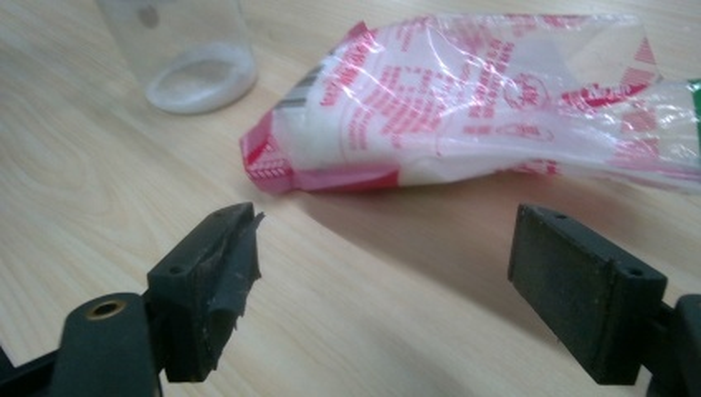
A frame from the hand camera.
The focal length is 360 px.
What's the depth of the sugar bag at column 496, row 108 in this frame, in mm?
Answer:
157 millimeters
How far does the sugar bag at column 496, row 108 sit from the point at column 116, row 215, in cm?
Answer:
20.0 centimeters
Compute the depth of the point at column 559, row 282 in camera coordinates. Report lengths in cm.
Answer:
8.0 centimeters
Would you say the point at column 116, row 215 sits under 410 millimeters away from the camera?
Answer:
Yes
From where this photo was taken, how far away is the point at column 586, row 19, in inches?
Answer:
6.3 inches
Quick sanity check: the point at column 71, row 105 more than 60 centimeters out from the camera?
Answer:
No
